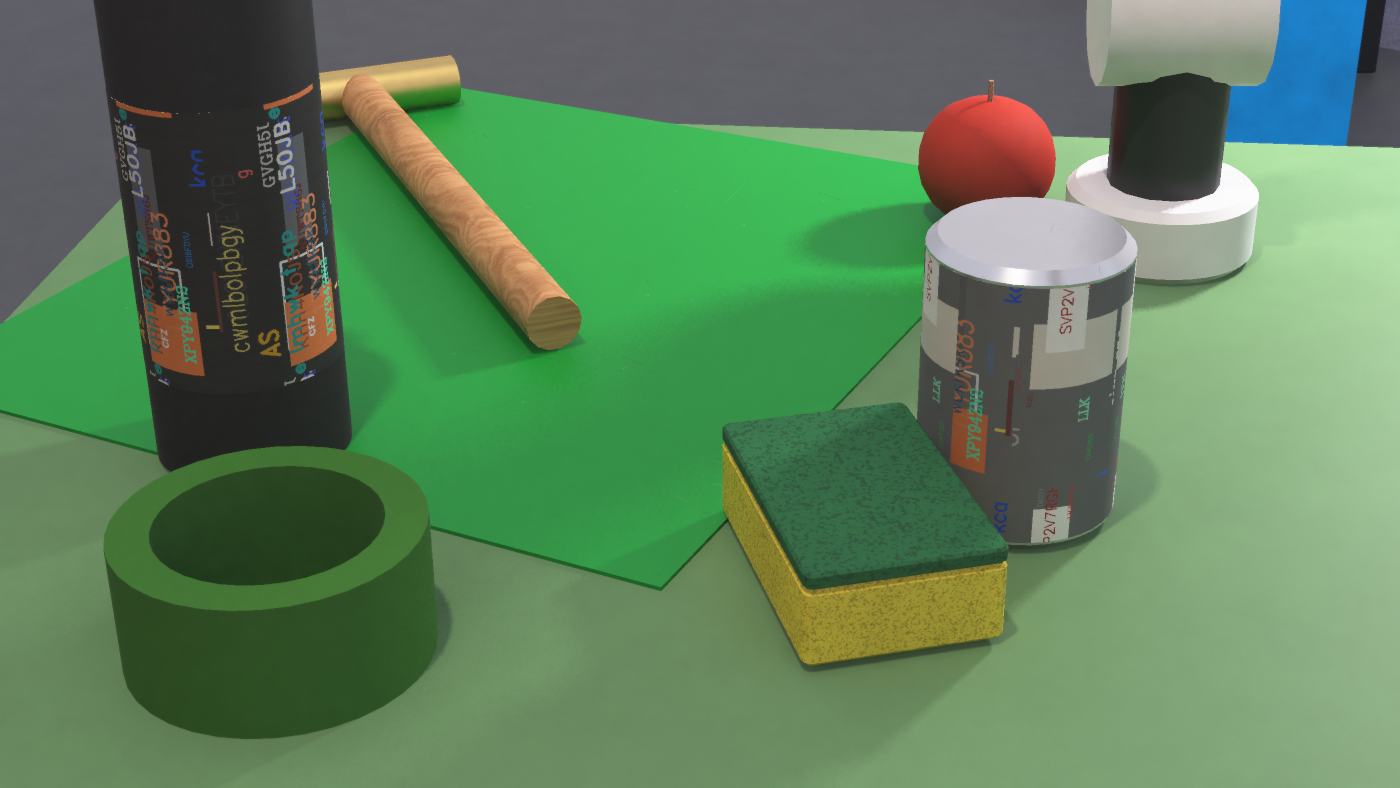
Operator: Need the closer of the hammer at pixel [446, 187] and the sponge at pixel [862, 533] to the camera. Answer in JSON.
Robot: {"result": "sponge"}
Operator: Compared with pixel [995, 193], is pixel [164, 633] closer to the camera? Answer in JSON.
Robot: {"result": true}
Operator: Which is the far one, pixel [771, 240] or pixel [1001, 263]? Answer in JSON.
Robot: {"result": "pixel [771, 240]"}
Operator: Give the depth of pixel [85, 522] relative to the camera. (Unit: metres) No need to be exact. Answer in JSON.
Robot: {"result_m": 0.79}
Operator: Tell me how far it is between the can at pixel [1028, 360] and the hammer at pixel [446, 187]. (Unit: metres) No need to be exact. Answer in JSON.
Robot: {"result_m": 0.38}
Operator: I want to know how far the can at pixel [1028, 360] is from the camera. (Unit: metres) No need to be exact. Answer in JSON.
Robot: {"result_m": 0.73}
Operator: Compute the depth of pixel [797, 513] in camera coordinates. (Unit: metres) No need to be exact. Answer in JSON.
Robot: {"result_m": 0.71}
